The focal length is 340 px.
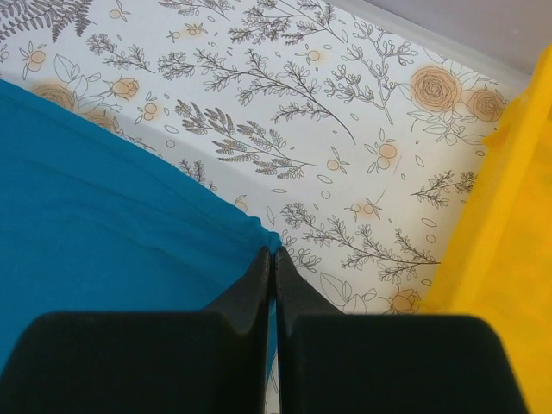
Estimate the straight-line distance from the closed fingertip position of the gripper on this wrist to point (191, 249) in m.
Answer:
0.077

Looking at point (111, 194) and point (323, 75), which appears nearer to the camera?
point (111, 194)

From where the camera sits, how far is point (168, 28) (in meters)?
0.262

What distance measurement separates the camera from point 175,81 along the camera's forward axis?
9.96 inches

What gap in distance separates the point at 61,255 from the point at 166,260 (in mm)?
68

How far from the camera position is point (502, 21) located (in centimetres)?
25.5

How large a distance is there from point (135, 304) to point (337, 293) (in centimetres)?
13.0

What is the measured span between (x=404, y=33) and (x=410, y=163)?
4.36 inches

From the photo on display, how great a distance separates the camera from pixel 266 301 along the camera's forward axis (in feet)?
0.287

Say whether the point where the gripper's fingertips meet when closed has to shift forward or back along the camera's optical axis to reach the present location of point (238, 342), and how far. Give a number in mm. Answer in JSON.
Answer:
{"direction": "back", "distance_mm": 105}

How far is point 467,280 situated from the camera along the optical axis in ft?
0.548

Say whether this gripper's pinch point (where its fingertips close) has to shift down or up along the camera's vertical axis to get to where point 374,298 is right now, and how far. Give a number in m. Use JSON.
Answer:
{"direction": "down", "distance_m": 0.040}

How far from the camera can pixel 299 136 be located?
0.247m

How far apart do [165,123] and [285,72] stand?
9.8cm

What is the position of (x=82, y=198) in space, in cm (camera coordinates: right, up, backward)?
(-12.5, 0.8, -21.7)

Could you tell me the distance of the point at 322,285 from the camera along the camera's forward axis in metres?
0.226

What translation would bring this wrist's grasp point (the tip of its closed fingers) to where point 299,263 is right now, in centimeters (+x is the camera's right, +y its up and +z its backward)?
(1.7, -1.6, -8.0)

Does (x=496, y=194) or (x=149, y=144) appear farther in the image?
(x=149, y=144)

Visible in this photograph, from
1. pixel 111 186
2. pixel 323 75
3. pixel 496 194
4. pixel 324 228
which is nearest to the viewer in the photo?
pixel 496 194

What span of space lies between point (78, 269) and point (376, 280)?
0.638 feet

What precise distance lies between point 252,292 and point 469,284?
0.417 ft

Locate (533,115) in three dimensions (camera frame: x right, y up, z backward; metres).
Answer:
(0.144, 0.054, -0.188)

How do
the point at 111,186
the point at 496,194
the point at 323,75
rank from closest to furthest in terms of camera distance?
the point at 496,194 → the point at 111,186 → the point at 323,75

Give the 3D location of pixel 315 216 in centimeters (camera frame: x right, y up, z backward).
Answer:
(2.7, -0.4, -23.5)

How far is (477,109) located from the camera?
256 mm

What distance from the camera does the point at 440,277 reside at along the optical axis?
0.220 m

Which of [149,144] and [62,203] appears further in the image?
[149,144]
